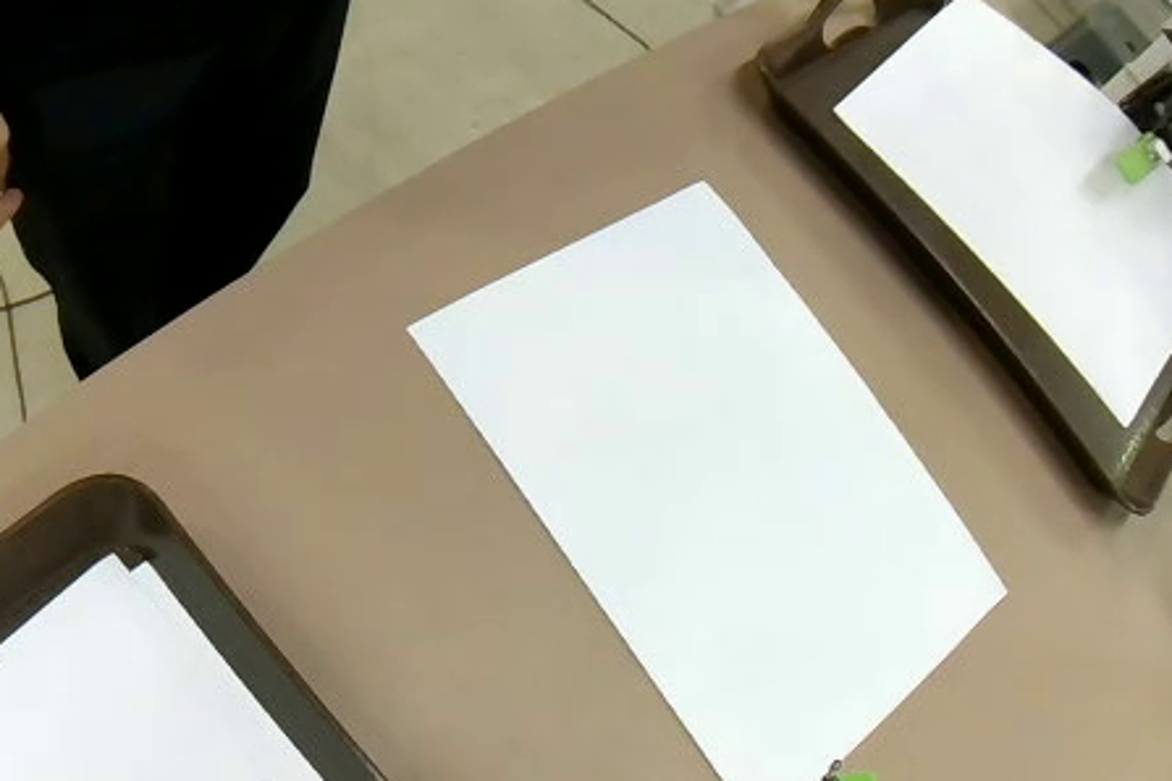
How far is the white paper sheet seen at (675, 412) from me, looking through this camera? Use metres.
0.474 m or so.
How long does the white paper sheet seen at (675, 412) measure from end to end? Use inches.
I'd guess 11.5 in.
